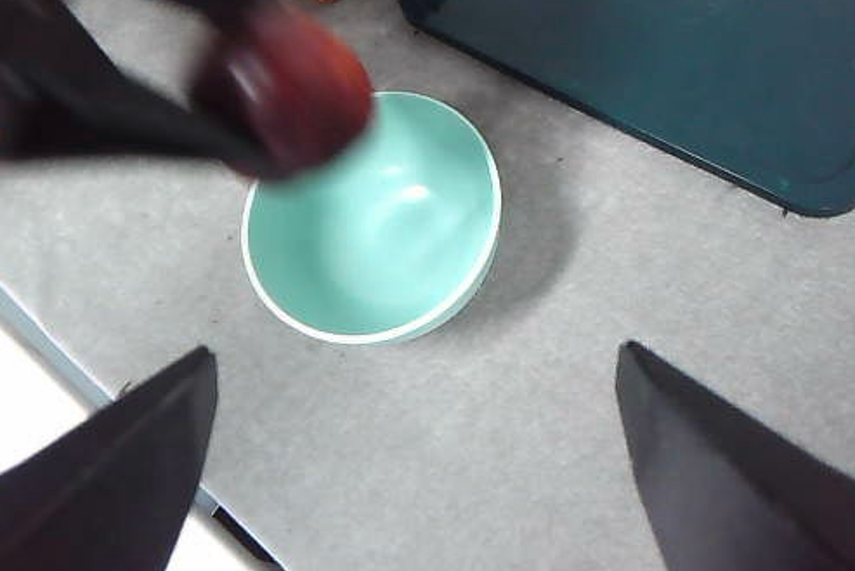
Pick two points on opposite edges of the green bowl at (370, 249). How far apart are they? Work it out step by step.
True size ≈ 12.0 cm
Opposite edges: (272, 311), (488, 150)
Size in pixels = √((488 − 272)² + (311 − 150)²) = 269 px
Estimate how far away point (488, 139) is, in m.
0.407
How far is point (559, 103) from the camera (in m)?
0.403
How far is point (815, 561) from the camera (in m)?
0.071
